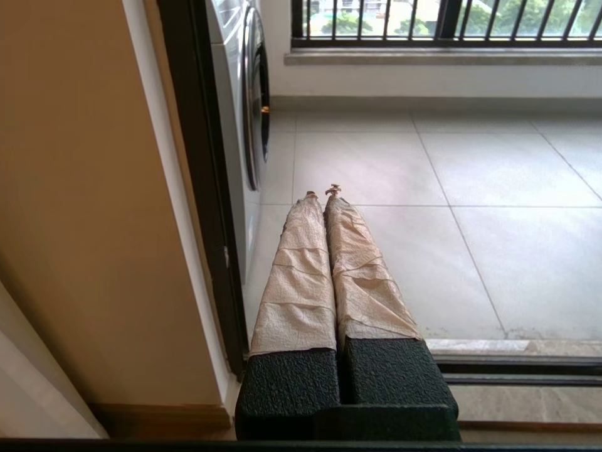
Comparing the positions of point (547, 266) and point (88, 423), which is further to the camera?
point (547, 266)

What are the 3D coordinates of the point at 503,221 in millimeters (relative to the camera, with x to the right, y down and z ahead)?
(735, -17, 1505)

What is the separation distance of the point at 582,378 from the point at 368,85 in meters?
1.544

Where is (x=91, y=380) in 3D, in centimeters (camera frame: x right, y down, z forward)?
(-43.5, 31.8, 82.1)

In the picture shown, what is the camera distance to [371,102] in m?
2.128

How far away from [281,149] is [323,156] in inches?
8.02

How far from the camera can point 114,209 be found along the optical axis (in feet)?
1.769

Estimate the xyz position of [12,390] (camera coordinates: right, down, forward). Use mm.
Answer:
(-428, 244, 584)

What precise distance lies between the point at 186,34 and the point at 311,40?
174.9 cm

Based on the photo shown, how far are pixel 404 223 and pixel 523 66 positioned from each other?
1.145 metres

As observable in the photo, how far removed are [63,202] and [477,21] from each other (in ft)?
6.922

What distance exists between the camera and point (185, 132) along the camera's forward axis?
55.0cm

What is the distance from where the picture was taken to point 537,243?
1422mm

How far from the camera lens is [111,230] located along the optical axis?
0.564 m

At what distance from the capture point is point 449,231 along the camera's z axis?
146.7cm

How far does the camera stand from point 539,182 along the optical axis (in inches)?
66.28

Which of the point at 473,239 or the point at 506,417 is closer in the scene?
the point at 506,417

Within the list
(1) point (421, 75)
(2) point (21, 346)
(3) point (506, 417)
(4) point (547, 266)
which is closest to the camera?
(2) point (21, 346)

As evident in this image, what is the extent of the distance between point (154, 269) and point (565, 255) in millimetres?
1340

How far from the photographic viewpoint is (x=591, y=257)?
1374mm

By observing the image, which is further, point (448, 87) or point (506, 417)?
point (448, 87)

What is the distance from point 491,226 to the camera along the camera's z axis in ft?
4.882

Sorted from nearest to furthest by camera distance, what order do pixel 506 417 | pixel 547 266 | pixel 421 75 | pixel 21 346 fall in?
pixel 21 346, pixel 506 417, pixel 547 266, pixel 421 75
